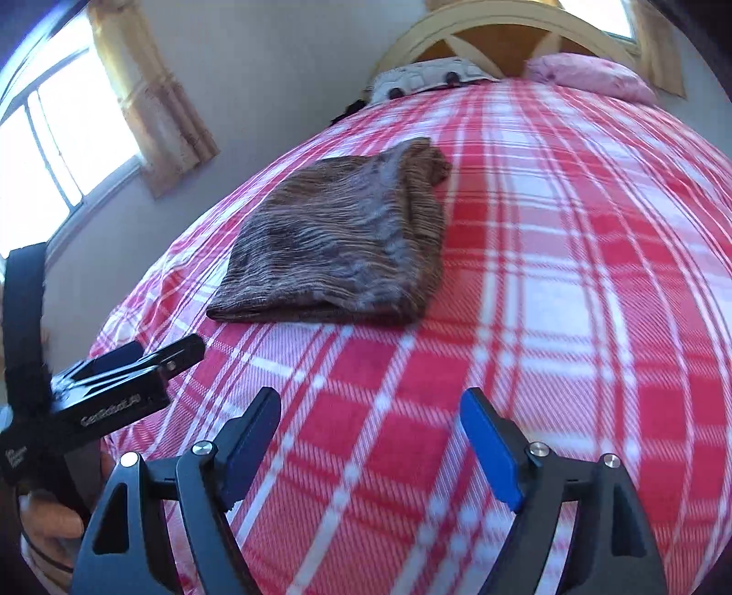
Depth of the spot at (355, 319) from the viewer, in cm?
17.5 cm.
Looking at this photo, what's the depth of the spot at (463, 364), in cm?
13.2 cm.
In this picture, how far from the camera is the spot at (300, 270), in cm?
20.0 cm.
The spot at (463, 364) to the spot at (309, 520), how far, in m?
0.107 m.
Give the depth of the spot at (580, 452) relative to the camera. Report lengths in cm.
8.1 cm.
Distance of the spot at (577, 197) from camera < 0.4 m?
Yep.
